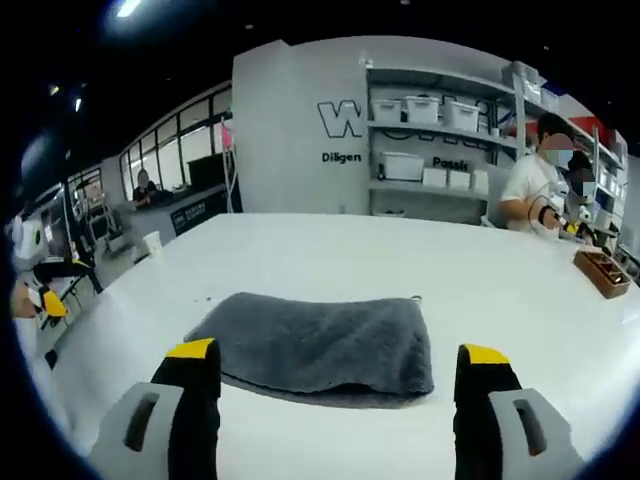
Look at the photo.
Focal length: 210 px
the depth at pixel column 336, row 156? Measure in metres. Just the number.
2.32
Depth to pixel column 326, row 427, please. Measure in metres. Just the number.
0.18
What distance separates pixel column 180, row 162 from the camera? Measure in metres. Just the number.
3.26
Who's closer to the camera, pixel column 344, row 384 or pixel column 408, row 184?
pixel column 344, row 384
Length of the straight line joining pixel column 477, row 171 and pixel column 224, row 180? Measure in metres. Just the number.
3.05
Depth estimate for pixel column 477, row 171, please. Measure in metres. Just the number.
1.68
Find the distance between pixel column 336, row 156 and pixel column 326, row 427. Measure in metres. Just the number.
2.50
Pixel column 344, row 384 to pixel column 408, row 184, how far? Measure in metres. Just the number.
1.88
